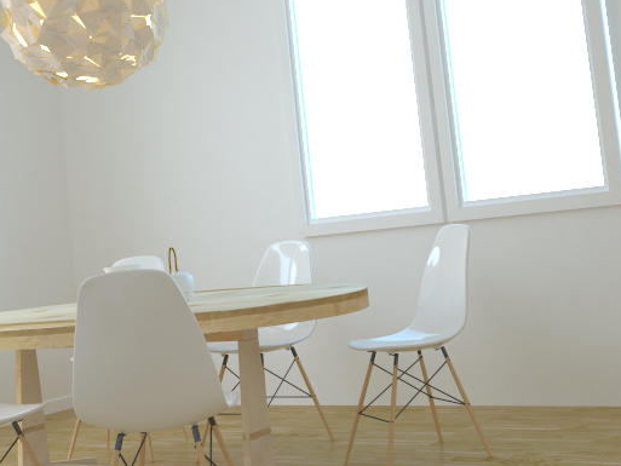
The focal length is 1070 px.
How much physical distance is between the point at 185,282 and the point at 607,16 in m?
2.21

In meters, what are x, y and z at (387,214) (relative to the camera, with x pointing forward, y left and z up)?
(5.51, -0.40, 0.09)

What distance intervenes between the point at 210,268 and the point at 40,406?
2.69 meters

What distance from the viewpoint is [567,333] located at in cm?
497

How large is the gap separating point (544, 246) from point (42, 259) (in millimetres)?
3328

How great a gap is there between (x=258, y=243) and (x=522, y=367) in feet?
5.64

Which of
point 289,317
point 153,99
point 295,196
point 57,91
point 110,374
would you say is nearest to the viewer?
point 110,374

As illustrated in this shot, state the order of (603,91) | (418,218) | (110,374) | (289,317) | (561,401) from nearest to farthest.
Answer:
(110,374), (289,317), (603,91), (561,401), (418,218)

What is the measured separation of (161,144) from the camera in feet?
21.4

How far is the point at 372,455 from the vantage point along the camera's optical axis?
453cm

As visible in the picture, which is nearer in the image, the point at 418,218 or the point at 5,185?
the point at 418,218

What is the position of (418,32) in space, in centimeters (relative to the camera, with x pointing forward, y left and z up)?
(529, -54, 100)

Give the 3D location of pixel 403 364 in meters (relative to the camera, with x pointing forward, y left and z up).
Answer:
(5.55, -0.48, -0.67)

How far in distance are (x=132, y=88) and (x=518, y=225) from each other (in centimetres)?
274

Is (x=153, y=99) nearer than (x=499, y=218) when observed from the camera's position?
No

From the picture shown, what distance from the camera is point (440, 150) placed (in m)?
5.26

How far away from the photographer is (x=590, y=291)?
488cm

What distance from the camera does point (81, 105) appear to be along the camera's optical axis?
6.94 meters

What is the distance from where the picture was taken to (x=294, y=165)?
5840 mm

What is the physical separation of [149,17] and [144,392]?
169 cm

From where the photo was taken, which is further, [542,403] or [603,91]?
[542,403]

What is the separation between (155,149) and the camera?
6556 mm

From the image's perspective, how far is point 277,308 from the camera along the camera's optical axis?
3526mm
